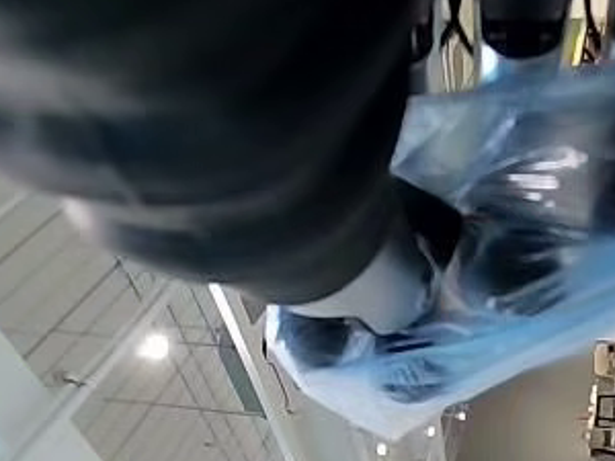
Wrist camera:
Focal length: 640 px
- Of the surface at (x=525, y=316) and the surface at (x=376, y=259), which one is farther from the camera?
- the surface at (x=525, y=316)
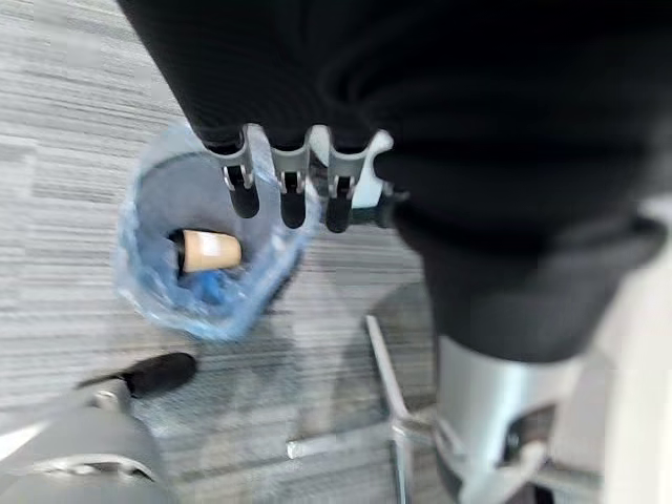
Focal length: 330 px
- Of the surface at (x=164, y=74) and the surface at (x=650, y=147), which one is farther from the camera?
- the surface at (x=164, y=74)
